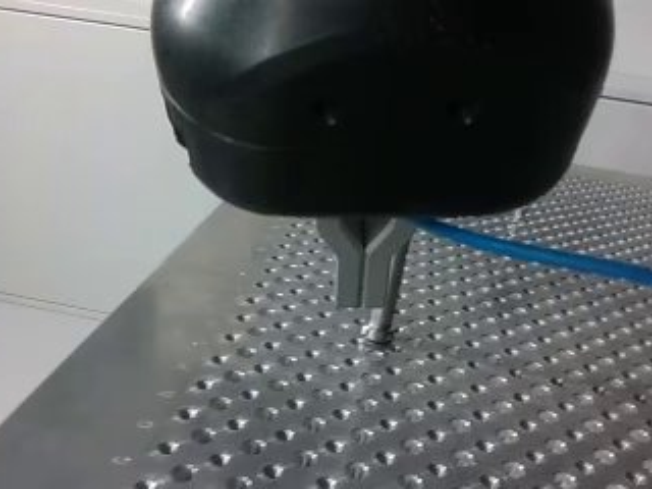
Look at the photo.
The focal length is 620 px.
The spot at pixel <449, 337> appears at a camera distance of 0.332 metres.
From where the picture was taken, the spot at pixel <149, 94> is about 1.259 metres away.
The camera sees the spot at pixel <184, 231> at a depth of 1.372 metres.
